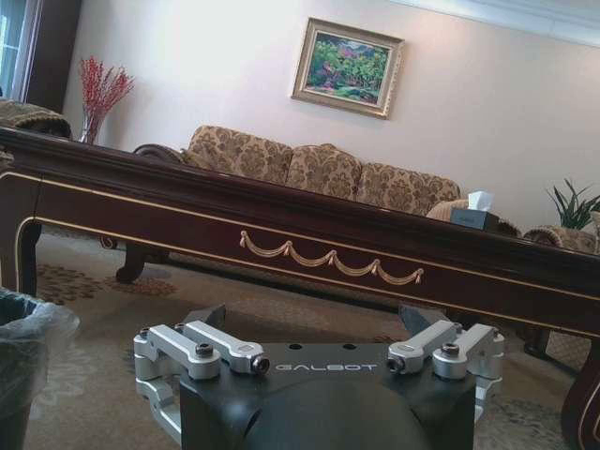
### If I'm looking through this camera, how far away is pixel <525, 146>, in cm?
Approximately 298.8 cm.

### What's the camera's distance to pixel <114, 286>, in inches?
It's roughly 58.6 in from the lens.

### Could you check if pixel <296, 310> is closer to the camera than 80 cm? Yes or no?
no

